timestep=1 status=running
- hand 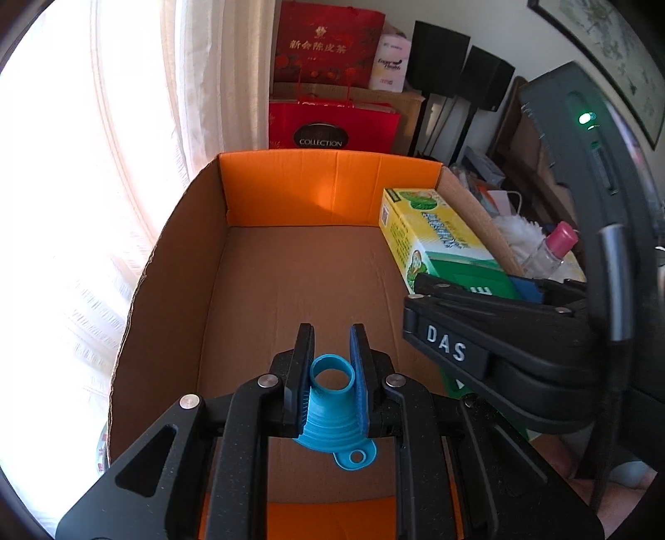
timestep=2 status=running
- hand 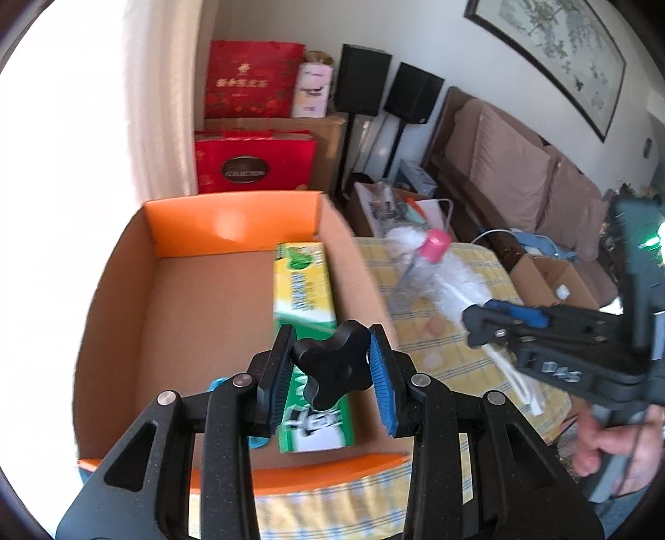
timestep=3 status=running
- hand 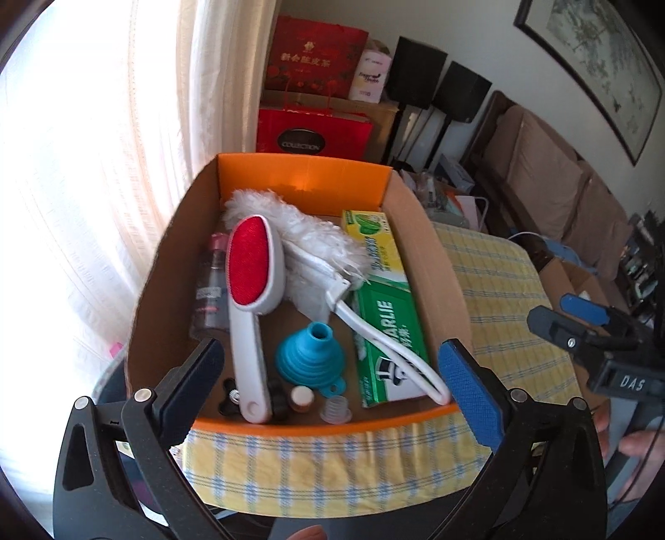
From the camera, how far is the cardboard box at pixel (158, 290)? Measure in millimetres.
173 millimeters.
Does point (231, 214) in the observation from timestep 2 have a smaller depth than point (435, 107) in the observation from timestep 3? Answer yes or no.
Yes.
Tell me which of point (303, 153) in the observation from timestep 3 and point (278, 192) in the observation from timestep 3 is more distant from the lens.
Point (303, 153) in the observation from timestep 3.
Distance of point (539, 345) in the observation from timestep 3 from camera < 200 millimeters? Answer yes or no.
No.
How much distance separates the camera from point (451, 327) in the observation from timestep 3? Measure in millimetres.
209 millimeters.
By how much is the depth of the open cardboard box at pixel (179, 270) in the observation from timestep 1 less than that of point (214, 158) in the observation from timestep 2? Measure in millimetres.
341 millimeters.
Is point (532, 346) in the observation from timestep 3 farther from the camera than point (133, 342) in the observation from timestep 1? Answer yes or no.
Yes.
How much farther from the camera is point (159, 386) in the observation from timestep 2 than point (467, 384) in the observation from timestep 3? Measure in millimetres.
126 millimeters.
